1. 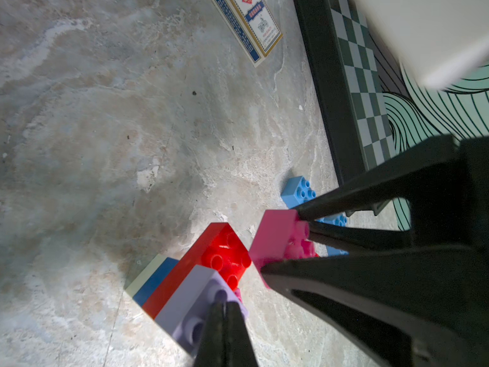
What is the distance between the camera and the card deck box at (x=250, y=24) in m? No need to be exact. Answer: 0.26 m
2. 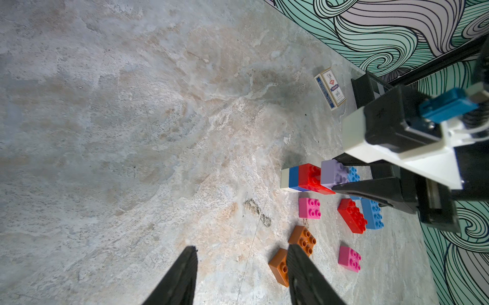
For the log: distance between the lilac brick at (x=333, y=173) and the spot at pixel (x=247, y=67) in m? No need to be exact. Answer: 0.23 m
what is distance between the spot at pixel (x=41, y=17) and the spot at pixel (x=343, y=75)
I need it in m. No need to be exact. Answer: 0.63 m
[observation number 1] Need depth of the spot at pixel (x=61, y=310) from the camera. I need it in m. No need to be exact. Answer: 0.11 m
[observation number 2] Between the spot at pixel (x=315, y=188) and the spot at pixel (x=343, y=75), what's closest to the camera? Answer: the spot at pixel (x=315, y=188)
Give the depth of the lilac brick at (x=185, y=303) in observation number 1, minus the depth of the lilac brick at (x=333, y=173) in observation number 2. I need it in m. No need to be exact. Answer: -0.14 m
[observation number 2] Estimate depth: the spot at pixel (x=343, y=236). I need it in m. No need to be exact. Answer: 0.35 m
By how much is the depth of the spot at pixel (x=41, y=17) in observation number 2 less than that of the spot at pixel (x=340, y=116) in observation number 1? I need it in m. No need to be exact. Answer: 0.18 m
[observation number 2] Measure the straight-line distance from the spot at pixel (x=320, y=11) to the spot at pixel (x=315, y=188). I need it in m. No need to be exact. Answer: 0.46 m
